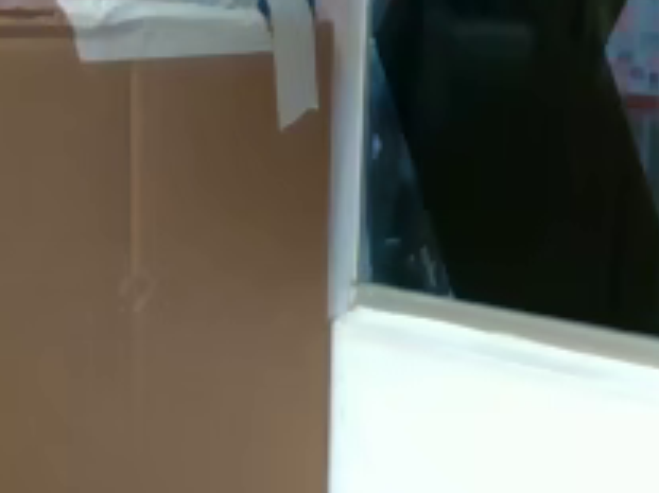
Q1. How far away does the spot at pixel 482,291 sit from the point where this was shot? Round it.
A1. 86 cm.

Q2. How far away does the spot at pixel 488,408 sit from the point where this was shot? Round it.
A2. 83 cm.

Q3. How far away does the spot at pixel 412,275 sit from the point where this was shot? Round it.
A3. 90 cm.

